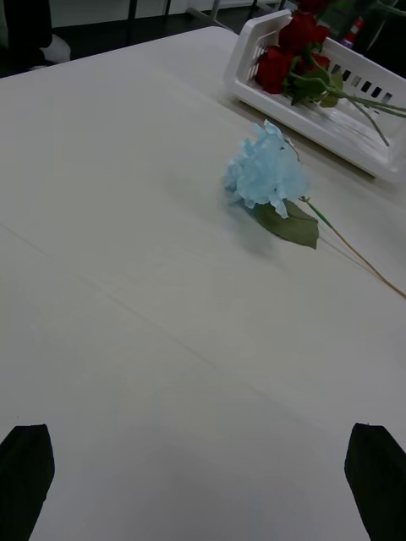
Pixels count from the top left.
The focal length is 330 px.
> If the robot picked up the red rose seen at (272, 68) and set it down at the blue flower seen at (270, 167), would the object move farther from the camera or closer to the camera?
Options: farther | closer
closer
> Would the red rose turn out too wide for fingers spreading to 0.1 metres?
Options: Yes | No
No
> With respect to the stem seen at (330, 226), what is the relative position of the red rose seen at (272, 68) along the camera's left/right, up/down and forward/back axes?
Options: left by 0.039 metres; up by 0.326 metres; forward by 0.177 metres | right by 0.039 metres; up by 0.326 metres; forward by 0.177 metres | left by 0.039 metres; down by 0.326 metres; forward by 0.177 metres | right by 0.039 metres; down by 0.326 metres; forward by 0.177 metres
left by 0.039 metres; up by 0.326 metres; forward by 0.177 metres
> Toward the blue flower seen at (270, 167), does the red flower seen at (300, 30) need to move up or down in the image?
Options: up | down
down
